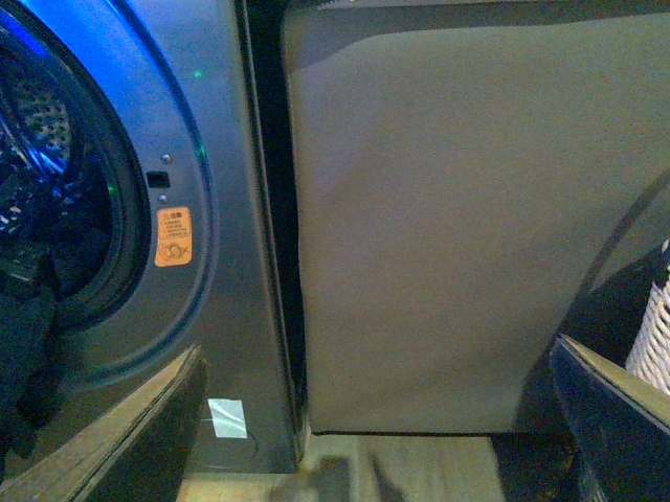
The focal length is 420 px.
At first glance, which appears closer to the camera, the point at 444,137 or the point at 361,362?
the point at 444,137

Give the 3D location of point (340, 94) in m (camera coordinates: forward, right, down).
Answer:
(0.344, 0.004, -0.134)

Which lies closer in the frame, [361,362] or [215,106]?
[215,106]

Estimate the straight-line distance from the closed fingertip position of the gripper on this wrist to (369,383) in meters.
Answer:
0.451

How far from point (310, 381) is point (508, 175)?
1.125ft

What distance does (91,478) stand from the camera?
0.061 metres

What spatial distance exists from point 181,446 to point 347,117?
1.026 feet

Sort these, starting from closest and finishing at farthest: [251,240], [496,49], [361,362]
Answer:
[496,49] → [251,240] → [361,362]

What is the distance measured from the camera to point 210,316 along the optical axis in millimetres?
451

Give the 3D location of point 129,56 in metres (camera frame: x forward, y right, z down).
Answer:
(0.315, -0.158, -0.152)

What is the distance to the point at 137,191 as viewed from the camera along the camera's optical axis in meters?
0.383

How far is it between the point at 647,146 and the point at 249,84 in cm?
33.4

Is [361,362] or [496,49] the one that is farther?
[361,362]

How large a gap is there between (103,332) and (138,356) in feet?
0.159

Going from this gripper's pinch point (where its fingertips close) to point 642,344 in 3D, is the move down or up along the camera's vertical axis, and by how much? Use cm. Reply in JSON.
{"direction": "down", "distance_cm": 5.4}

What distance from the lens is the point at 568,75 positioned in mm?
325

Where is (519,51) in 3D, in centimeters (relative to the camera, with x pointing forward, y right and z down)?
(31.8, 14.2, -15.8)

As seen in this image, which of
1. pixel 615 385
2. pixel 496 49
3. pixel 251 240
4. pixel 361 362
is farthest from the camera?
pixel 361 362

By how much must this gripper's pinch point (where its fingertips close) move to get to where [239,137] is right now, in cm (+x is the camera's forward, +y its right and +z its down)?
(24.7, -8.8, -12.1)

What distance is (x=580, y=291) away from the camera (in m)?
0.423

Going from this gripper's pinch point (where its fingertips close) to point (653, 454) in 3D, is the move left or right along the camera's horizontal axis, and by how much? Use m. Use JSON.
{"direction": "right", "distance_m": 0.048}

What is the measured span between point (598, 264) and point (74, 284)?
549 millimetres

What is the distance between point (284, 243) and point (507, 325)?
0.259 metres

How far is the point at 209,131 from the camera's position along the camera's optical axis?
345 mm

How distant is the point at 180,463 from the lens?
8.6 cm

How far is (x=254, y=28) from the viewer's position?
325 mm

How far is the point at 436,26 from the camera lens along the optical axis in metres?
0.314
